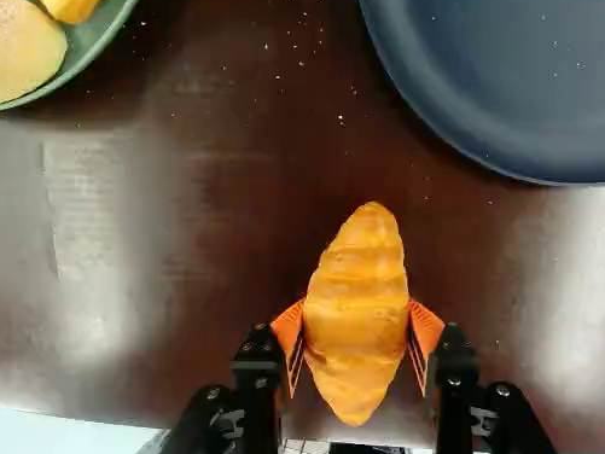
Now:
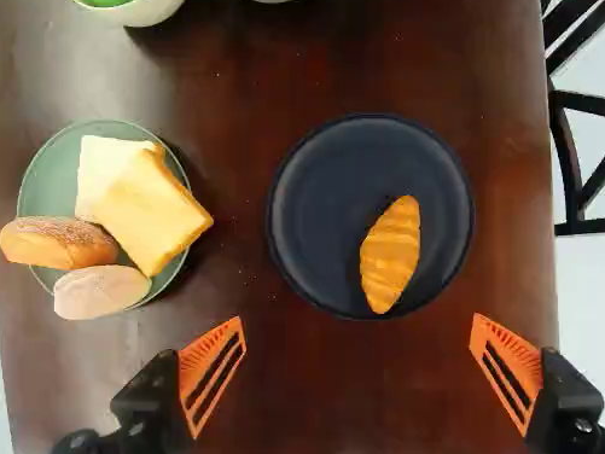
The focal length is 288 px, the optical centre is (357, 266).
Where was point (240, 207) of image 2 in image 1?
out of view
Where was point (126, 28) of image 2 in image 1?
out of view
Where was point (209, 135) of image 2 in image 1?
out of view
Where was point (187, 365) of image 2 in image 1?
moved
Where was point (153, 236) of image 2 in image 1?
out of view
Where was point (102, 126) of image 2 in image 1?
out of view
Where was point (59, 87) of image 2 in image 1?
out of view
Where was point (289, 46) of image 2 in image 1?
out of view
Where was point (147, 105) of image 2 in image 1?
out of view
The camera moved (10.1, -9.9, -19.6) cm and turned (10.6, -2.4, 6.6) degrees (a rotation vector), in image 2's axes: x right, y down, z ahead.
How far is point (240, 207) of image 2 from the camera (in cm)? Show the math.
In image 1: out of view, so can't triangulate
Depth by eye ≈ 38.5 cm
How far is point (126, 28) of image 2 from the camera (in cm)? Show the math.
In image 1: out of view, so can't triangulate
Depth by eye ≈ 38.4 cm
